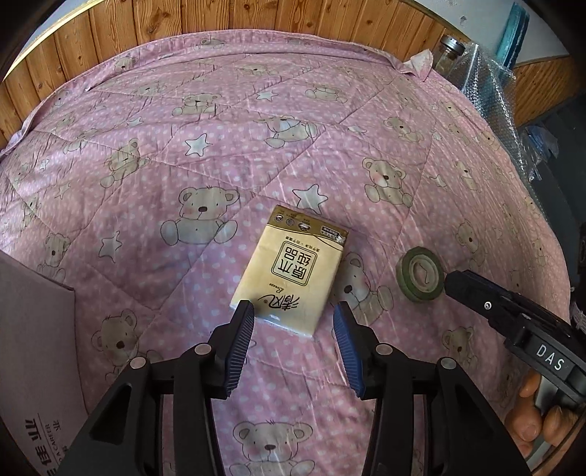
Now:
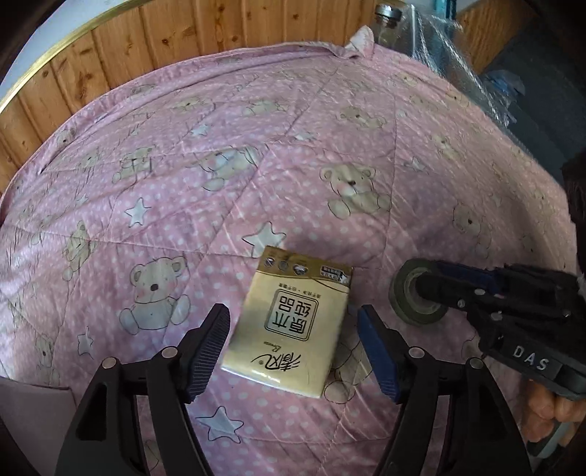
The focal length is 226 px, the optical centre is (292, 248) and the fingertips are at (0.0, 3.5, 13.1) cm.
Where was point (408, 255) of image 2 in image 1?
[416, 245]
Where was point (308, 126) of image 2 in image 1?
[360, 122]
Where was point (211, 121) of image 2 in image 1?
[277, 91]
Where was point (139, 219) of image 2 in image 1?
[199, 150]
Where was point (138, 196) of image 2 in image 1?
[203, 131]
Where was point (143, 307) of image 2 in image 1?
[189, 222]
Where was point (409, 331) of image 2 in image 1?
[405, 305]
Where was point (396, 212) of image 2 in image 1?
[414, 211]
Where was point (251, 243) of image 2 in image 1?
[299, 196]
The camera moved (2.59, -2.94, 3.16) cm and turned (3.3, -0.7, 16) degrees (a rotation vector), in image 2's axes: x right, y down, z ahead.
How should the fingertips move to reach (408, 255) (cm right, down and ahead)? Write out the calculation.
Match in image 1: (416, 245)
Lens distortion: too large to triangulate
Estimated depth ~ 15.4 cm
Right of the camera ~ 8.7 cm
Down from the camera ~ 0.5 cm
From the fingertips = (right, down, depth) - fingertips = (8.7, 0.5, 15.4) - (0.0, 3.5, 13.1) = (8.7, -3.0, 2.3) cm
Would closing now pinch that exact spot? no
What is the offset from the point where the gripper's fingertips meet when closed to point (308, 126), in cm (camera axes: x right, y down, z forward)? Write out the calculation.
Match in image 1: (360, 122)
Lens distortion: too large to triangulate
Estimated depth ~ 22.2 cm
Right of the camera ~ 1.8 cm
Down from the camera ~ -13.4 cm
From the fingertips = (right, down, depth) - fingertips = (1.8, -13.4, 22.2) - (0.0, 3.5, 13.1) = (1.8, -16.9, 9.1) cm
Would closing now pinch that exact spot? no
